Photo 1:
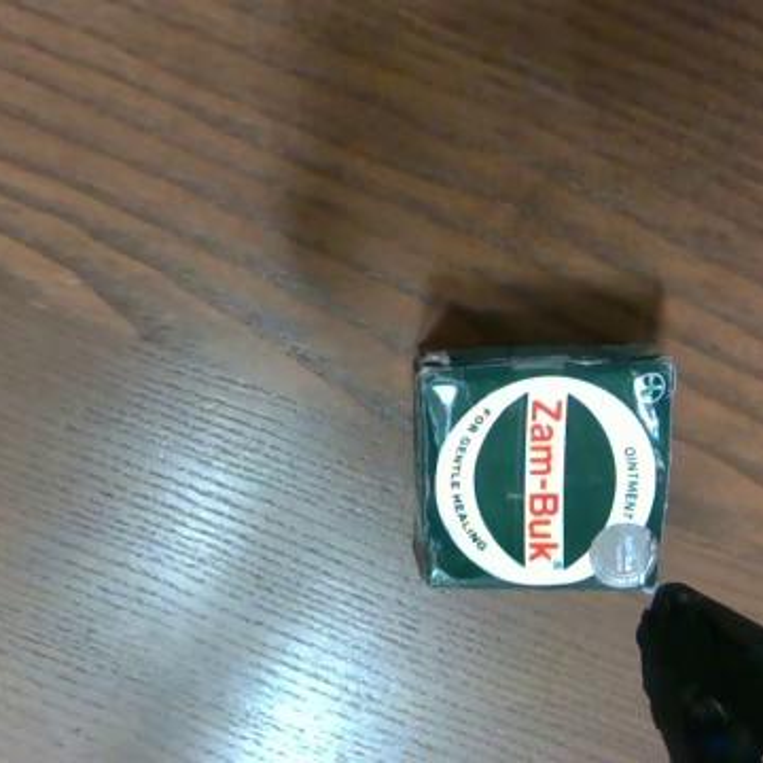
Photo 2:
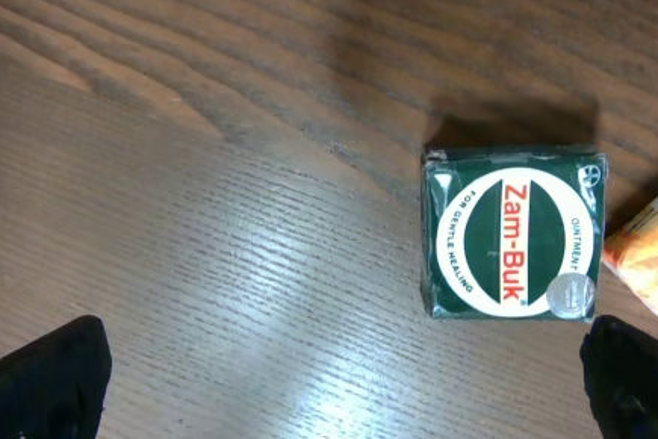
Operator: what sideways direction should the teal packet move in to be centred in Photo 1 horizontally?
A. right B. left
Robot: B
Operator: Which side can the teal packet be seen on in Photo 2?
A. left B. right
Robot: B
